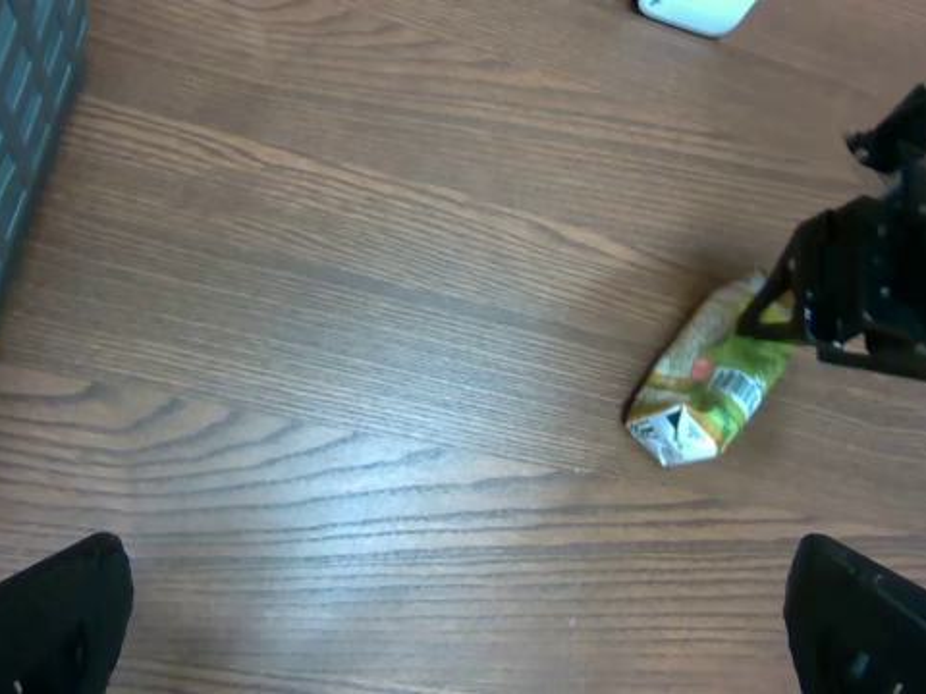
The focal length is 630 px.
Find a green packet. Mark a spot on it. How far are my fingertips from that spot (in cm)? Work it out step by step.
Where the fingertips would meet: at (441, 569), depth ≈ 9.5 cm
Green packet: at (718, 369), depth ≈ 37.1 cm
Forward = object depth - fingertip depth = 37.1 - 9.5 = 27.6 cm
Right of the fingertips ≈ 16.2 cm
Down from the fingertips ≈ -2.1 cm
Total distance = sqrt(forward^2 + right^2 + down^2) = sqrt(27.6^2 + 16.2^2 + (-2.1)^2) = 32.1 cm
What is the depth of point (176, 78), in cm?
37.1
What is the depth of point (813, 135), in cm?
51.1
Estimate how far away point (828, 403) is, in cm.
43.4
